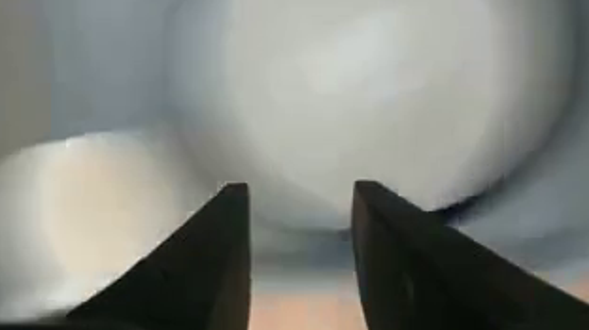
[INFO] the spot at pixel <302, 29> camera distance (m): 0.321
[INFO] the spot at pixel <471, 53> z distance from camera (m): 0.310
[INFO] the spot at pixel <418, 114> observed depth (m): 0.321
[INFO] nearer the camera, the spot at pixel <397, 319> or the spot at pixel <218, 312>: spot at pixel <218, 312>
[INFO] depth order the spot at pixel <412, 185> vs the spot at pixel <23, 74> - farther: spot at pixel <23, 74>
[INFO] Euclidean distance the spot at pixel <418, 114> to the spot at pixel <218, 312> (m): 0.269
